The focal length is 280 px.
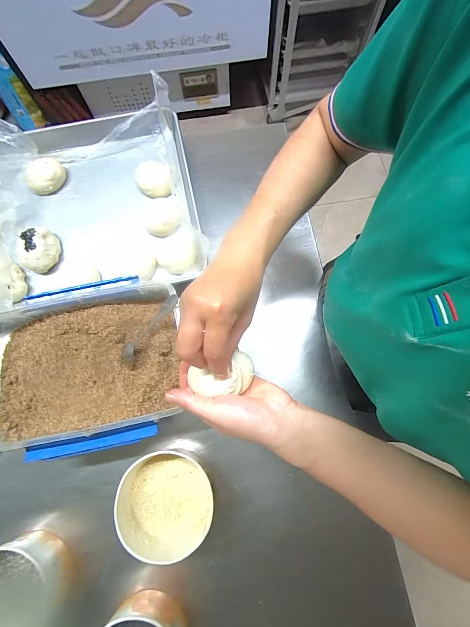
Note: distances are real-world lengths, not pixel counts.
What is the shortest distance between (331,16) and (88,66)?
44.41 inches

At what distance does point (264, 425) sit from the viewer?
0.853 ft

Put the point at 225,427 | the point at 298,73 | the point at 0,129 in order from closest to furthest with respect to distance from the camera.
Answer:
the point at 225,427, the point at 0,129, the point at 298,73

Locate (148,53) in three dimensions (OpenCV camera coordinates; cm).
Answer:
(-40.0, -121.1, 131.1)

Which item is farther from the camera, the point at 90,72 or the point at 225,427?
the point at 90,72

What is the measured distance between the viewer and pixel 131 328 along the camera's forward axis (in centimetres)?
46.1

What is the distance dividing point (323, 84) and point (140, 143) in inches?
51.52

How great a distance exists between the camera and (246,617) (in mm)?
400

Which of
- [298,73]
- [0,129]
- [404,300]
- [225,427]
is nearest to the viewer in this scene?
[404,300]

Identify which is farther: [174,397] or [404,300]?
[174,397]

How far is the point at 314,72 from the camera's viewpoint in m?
1.368

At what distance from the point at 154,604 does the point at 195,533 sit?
3.67 inches

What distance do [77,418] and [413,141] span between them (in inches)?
19.83

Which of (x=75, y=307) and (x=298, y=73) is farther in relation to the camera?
(x=298, y=73)

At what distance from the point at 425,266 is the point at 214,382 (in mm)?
201

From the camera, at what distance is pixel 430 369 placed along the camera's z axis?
0.199 metres

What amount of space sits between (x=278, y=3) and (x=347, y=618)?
177.5 centimetres

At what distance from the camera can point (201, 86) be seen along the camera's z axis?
1466 millimetres

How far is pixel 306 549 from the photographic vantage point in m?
0.425

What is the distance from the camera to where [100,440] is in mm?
398

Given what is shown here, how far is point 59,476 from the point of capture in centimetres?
44.8

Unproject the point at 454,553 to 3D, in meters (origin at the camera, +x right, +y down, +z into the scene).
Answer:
(0.181, 0.198, 0.233)

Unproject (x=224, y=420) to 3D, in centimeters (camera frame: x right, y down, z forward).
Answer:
(-1.0, 10.0, 26.4)
